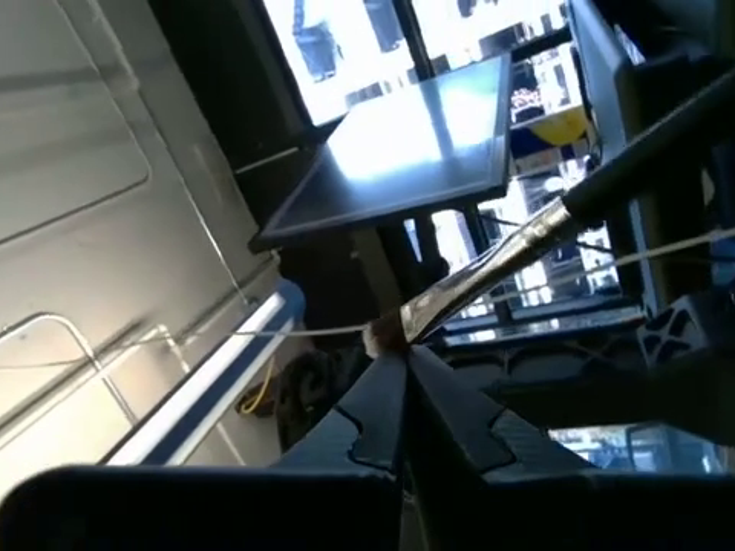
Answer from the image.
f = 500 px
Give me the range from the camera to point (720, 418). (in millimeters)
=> Depth: 250 mm.
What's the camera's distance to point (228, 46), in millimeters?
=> It's roughly 3992 mm from the lens.
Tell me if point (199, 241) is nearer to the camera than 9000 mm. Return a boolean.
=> True
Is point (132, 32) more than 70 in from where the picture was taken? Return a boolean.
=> True
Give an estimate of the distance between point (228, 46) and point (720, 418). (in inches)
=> Just about 173.3 in.
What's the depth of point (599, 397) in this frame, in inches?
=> That's 10.8 in.
